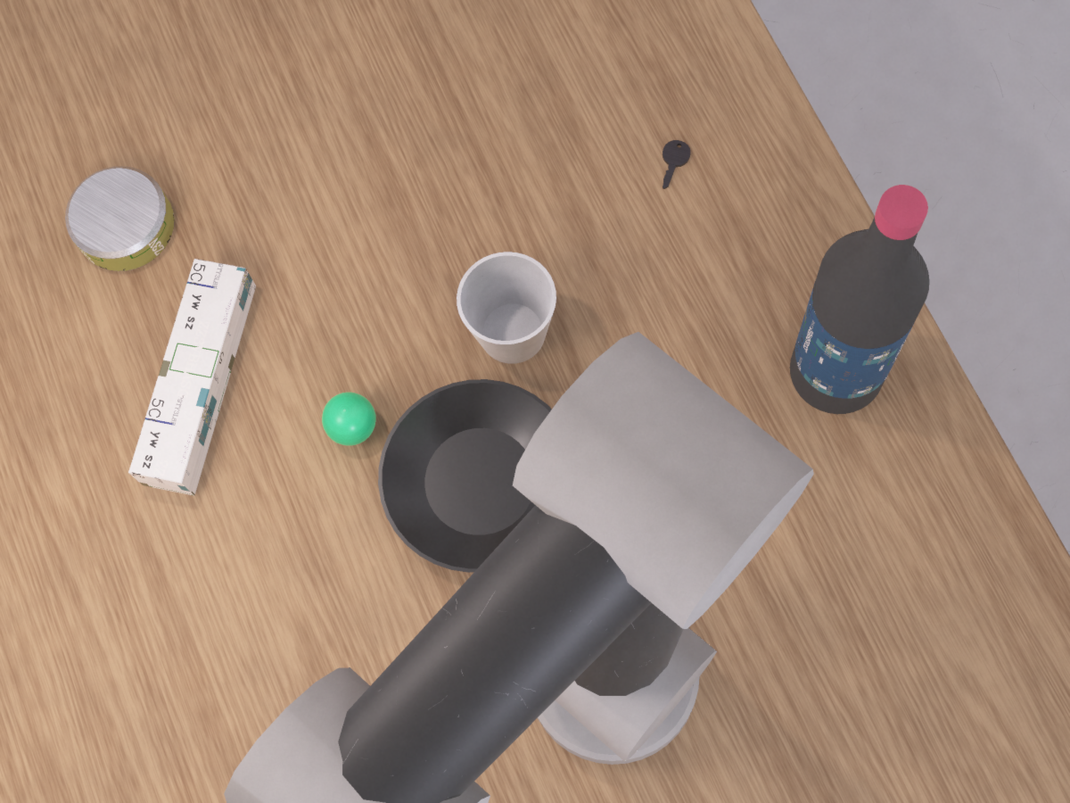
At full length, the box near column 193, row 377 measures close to 0.2 meters.
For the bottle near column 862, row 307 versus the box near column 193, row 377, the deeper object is the box.
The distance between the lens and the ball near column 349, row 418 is 1.2 meters.
